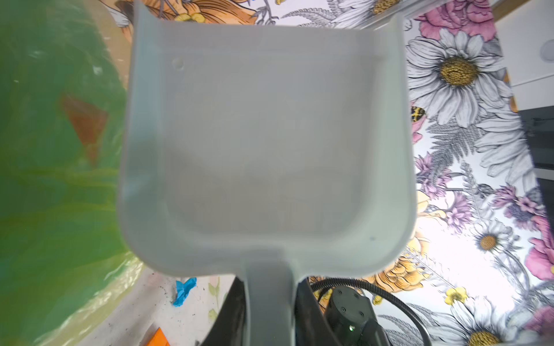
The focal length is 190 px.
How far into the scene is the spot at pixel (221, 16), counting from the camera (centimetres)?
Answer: That's 35.1 centimetres.
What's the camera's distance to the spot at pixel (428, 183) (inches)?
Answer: It's about 24.3 inches away.
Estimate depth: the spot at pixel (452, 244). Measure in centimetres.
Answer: Estimated at 62.2 centimetres.
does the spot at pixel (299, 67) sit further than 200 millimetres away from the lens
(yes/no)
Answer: No
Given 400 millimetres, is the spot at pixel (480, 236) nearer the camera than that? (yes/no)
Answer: No
